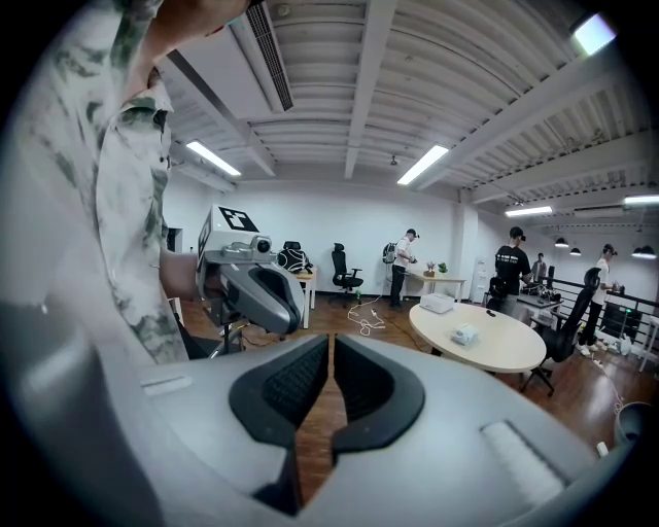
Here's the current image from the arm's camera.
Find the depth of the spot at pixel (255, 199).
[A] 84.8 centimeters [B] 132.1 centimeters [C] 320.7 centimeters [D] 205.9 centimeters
C
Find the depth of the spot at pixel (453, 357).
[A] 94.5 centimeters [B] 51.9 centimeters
B
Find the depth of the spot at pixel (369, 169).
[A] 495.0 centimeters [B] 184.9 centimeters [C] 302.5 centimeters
C
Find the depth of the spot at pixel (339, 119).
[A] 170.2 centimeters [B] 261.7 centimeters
A
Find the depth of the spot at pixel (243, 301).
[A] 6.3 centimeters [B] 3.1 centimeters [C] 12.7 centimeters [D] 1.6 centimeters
C
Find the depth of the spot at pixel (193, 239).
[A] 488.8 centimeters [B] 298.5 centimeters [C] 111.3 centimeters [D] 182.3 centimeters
B
